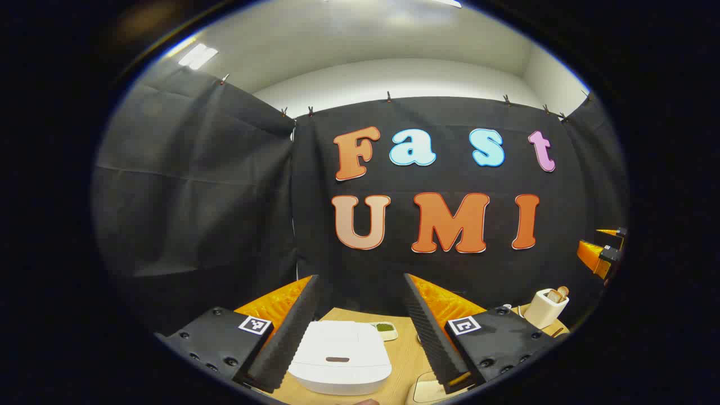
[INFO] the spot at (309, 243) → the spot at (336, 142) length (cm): 70.9
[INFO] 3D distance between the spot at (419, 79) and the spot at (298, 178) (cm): 124.5
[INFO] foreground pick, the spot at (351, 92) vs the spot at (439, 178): spot at (439, 178)
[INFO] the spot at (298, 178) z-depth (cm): 109.4
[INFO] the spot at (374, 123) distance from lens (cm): 93.4
